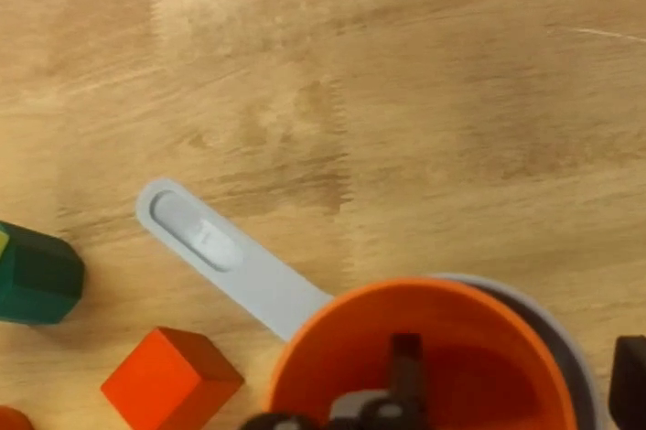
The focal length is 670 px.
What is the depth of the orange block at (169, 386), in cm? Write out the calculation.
True size ≈ 4.4 cm
Edges: (130, 426), (212, 343)
Apparent size = √((212 − 130)² + (426 − 343)²) = 117 px
Distance from the camera = focal length × true size / apparent size = 670 × 4.4 / 117 = 25.2 cm
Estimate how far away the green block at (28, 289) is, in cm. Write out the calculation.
True size ≈ 3.7 cm
Edges: (22, 323), (39, 232)
Apparent size = √((39 − 22)² + (323 − 232)²) = 93 px
Distance from the camera = focal length × true size / apparent size = 670 × 3.7 / 93 = 26.7 cm
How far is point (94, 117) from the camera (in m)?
0.30
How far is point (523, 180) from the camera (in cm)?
25.2
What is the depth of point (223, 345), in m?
0.27
